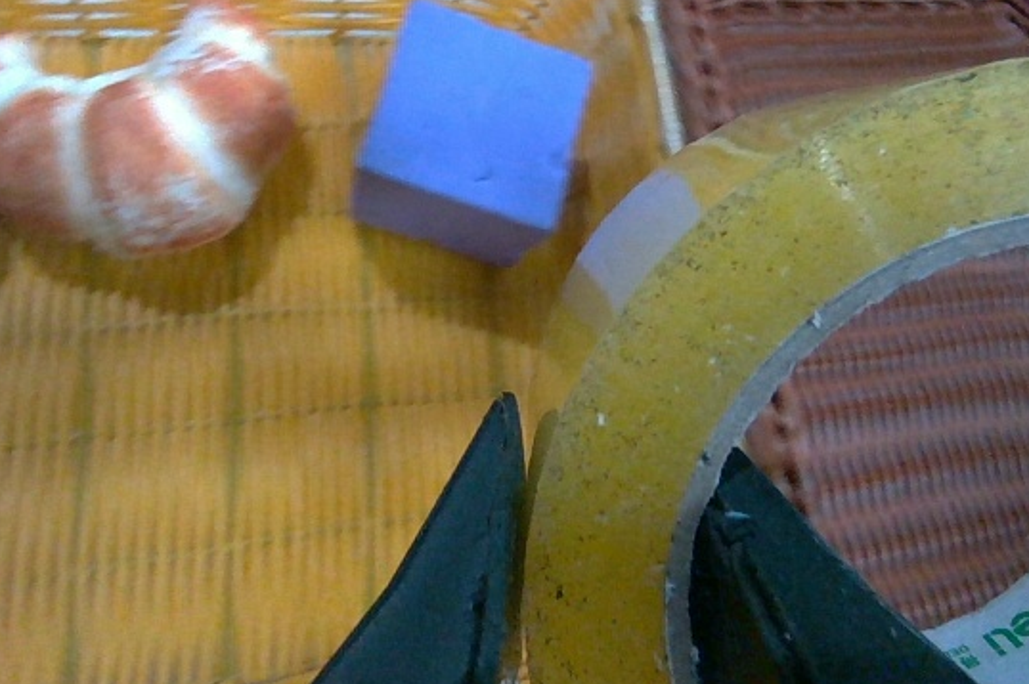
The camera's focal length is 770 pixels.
Input: Which of the croissant or the purple cube at pixel (473, 127) could be slid left, as the camera sees it, without getting any closer to the other?
Output: the croissant
Input: If a detector's box slid from the croissant onto the purple cube at pixel (473, 127) by mistake, did it slide right or left?
Output: right
